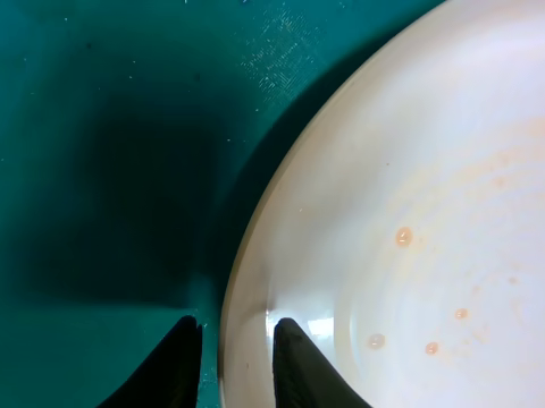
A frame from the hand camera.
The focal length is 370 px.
If an object at the centre and the turquoise tray located at (8,170) were listed from left to right, would the turquoise tray located at (8,170) be listed after or before the centre object?
A) after B) before
Answer: B
If this photo were rotated 90 degrees counterclockwise, would the turquoise tray located at (8,170) end up nearer the bottom or top?
A) bottom B) top
Answer: A
